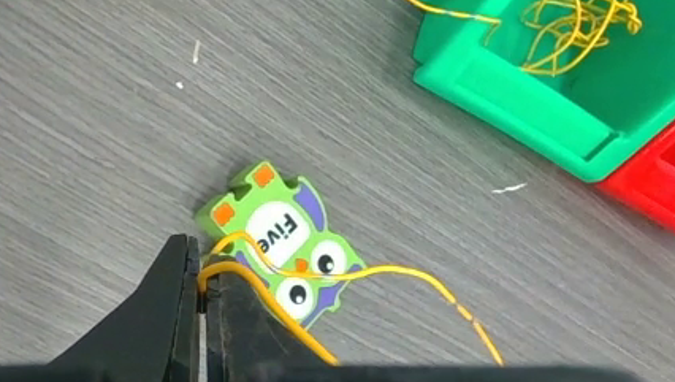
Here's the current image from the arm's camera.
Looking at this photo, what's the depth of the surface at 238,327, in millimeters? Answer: 98 mm.
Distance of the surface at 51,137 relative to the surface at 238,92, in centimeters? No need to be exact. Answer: 9 cm.
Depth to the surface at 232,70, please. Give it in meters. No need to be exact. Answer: 0.31 m.
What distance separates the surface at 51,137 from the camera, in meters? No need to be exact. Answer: 0.26 m.
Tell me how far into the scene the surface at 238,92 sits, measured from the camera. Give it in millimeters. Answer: 306 mm.
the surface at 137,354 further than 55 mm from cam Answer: Yes.
